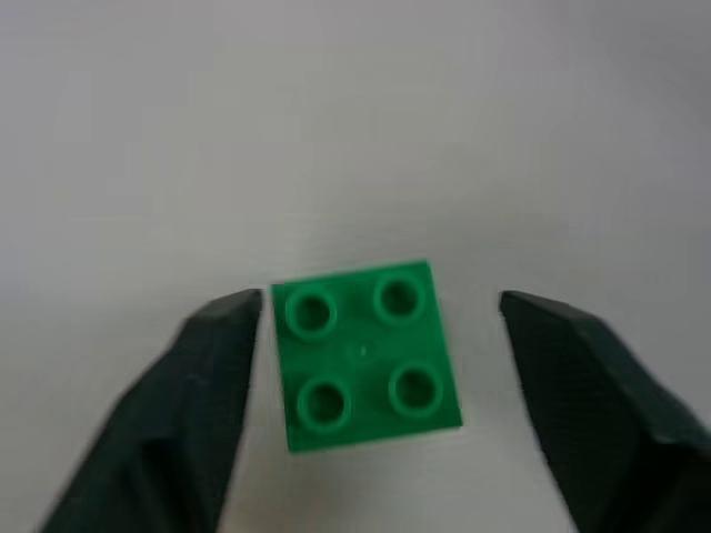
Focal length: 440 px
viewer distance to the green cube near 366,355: 88 mm.
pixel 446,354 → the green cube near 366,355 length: 16 mm.
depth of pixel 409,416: 83 mm.
